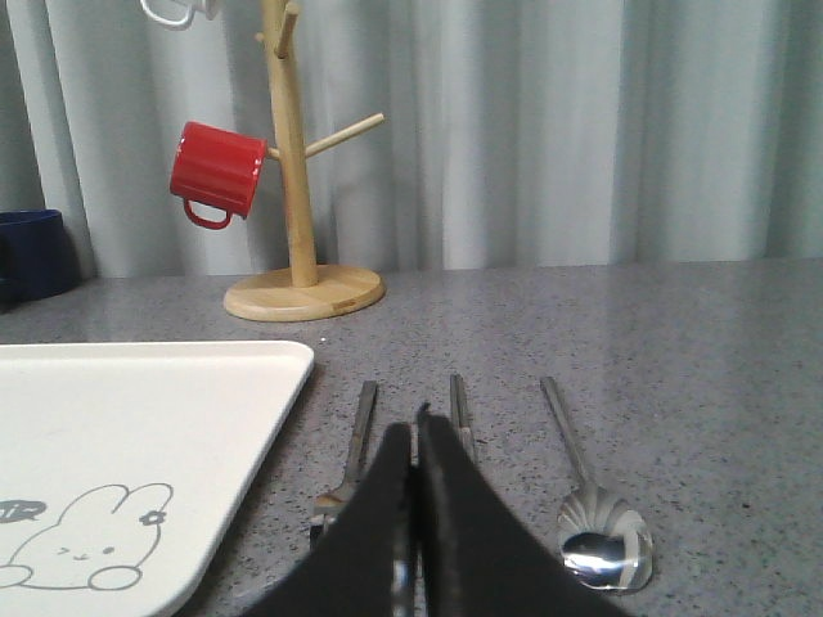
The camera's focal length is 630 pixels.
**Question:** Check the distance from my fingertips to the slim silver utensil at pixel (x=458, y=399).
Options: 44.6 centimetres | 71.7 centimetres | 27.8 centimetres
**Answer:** 27.8 centimetres

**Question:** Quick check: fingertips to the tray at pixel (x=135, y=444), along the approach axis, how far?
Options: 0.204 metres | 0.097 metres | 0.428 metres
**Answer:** 0.204 metres

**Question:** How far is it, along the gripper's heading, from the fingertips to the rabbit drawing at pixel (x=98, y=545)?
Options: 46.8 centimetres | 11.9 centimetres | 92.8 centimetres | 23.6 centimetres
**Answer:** 11.9 centimetres

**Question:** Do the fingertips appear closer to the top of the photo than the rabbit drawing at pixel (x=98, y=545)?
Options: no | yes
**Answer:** yes

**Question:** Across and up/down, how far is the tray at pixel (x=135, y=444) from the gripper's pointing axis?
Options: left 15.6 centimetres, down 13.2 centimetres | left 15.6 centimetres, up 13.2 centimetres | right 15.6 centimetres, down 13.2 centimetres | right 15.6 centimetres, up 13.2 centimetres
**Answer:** left 15.6 centimetres, down 13.2 centimetres

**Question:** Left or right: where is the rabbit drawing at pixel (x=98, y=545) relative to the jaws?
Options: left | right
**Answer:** left

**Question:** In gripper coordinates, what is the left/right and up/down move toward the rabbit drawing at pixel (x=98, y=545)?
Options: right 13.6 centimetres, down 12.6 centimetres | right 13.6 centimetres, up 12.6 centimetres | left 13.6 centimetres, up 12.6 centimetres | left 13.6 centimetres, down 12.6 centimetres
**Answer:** left 13.6 centimetres, down 12.6 centimetres

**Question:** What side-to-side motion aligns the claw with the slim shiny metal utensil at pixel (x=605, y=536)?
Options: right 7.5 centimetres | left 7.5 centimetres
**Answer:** right 7.5 centimetres

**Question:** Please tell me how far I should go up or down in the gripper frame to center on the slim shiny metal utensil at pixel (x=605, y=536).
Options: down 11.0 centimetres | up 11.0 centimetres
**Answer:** down 11.0 centimetres

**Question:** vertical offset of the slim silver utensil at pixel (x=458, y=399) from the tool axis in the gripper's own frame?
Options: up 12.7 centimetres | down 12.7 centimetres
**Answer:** down 12.7 centimetres

